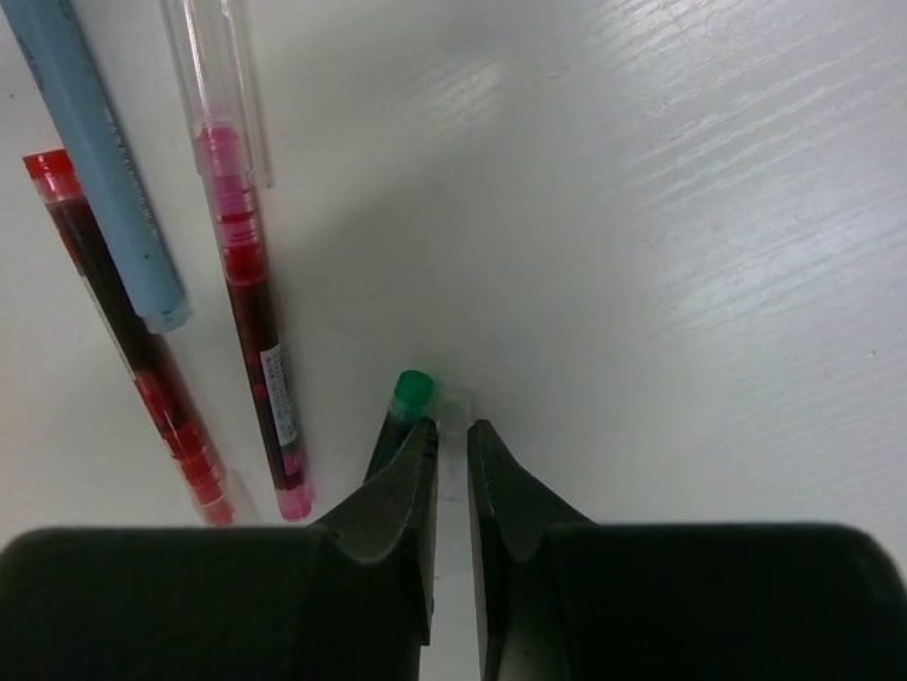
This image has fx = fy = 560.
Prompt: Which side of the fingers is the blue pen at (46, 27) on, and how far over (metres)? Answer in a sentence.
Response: To line the gripper up with the blue pen, it needs to move 0.084 m left.

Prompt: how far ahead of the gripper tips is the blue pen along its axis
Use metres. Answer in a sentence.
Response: Looking down the gripper's axis, the fingertips are behind the blue pen by 0.044 m.

